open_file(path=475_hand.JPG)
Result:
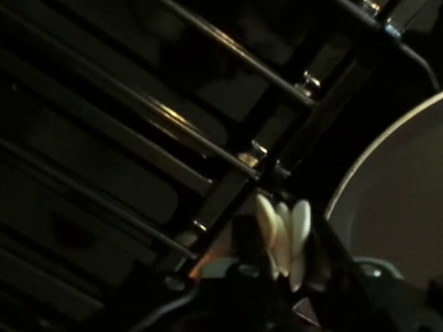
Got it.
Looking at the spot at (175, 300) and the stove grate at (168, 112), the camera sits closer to the spot at (175, 300).
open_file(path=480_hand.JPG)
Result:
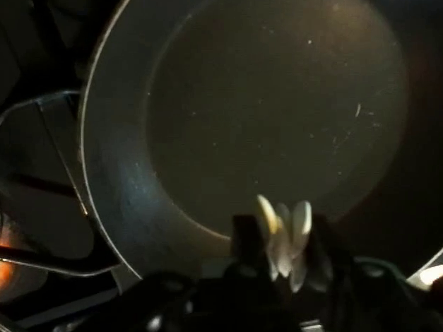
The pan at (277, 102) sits 27 cm from the camera.
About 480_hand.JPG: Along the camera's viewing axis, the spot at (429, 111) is 28 cm out.
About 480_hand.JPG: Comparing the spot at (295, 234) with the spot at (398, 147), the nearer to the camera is the spot at (295, 234).
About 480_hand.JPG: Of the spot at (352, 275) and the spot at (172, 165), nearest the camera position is the spot at (352, 275).
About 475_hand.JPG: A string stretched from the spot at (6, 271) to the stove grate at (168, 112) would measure 16 cm.
